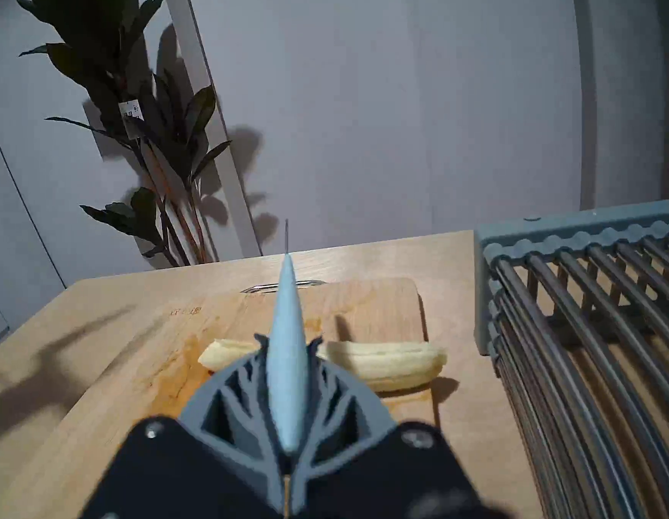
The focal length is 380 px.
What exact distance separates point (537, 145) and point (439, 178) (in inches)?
13.42

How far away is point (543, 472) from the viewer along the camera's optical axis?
16.2 cm

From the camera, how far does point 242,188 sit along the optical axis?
161.9 centimetres

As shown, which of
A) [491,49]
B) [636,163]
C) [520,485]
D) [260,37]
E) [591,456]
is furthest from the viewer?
[636,163]

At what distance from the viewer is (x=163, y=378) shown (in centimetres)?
26.6

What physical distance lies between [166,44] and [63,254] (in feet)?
4.503

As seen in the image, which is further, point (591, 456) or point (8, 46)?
point (8, 46)

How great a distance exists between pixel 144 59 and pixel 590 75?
5.387ft

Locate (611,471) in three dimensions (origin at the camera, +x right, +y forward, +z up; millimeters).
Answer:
(83, 99, -62)

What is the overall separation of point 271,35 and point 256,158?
486 millimetres

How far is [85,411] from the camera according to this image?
0.799 feet

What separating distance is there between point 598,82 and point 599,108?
0.100m

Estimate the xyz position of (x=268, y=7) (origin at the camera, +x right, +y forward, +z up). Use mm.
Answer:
(-229, 1277, 937)

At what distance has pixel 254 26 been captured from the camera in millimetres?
1313

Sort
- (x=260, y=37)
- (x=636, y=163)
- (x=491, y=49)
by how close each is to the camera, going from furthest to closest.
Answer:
(x=636, y=163)
(x=260, y=37)
(x=491, y=49)

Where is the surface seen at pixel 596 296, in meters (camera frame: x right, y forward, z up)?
(0.119, 0.166, -0.017)

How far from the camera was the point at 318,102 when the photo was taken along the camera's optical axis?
1428 mm

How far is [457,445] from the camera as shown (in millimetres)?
203

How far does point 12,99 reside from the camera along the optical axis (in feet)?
4.795

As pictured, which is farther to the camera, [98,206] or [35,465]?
[98,206]

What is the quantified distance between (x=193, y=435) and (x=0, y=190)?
2.304 m

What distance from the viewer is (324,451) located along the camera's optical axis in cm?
7.4

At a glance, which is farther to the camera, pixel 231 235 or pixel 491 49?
pixel 231 235
